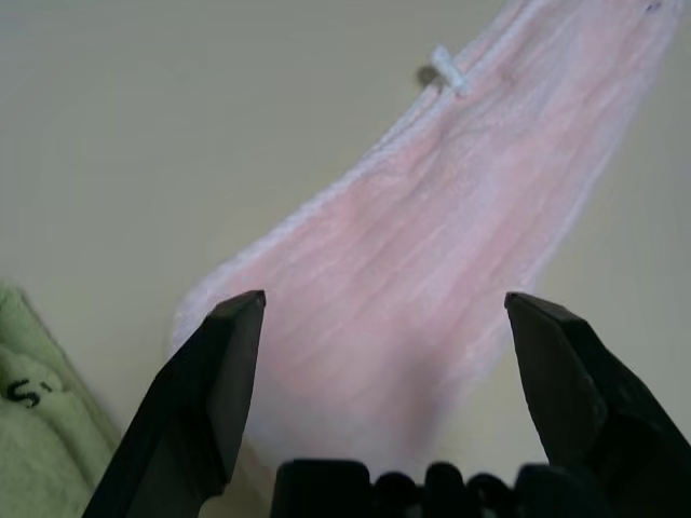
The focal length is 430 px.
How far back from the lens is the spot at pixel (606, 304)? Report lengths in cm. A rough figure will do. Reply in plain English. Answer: Seen from the camera, the spot at pixel (606, 304) lies at a depth of 22cm.
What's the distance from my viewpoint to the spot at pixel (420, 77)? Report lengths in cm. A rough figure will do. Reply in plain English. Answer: The camera sees the spot at pixel (420, 77) at a depth of 29cm.
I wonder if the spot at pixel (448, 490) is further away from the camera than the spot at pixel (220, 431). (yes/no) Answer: no
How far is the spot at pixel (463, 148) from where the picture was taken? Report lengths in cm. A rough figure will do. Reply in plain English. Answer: The distance between the camera and the spot at pixel (463, 148) comes out to 25cm.
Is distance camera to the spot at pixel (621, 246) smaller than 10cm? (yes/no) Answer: no
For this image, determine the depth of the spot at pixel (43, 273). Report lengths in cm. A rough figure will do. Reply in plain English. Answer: The range from the camera to the spot at pixel (43, 273) is 21cm.
